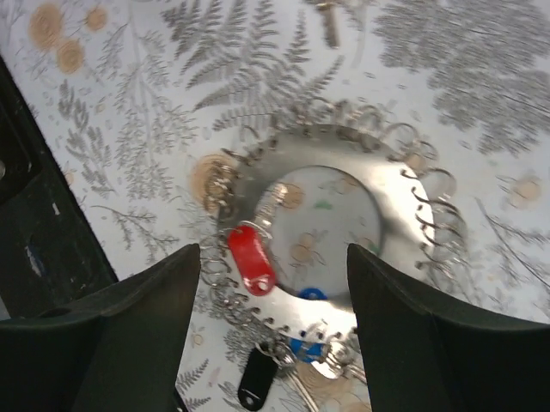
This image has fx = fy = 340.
(1) Treating the picture as a map oriented with south at the top, which is further south: the red key at (259, 275) or the black tag at (260, 371)?
Solution: the red key
(2) If a horizontal line swept down the image from its top edge, which would it touch first, the red key at (259, 275) or the black tag at (260, 371)?
Solution: the red key
